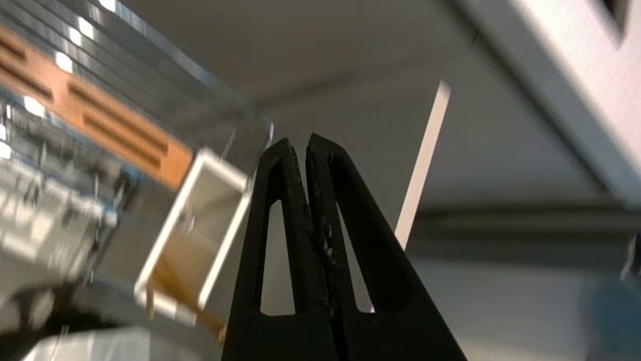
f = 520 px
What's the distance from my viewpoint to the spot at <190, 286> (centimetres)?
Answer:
52.3
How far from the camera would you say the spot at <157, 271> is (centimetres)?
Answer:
51.3
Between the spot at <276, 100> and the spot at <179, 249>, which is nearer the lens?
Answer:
spot at <179, 249>
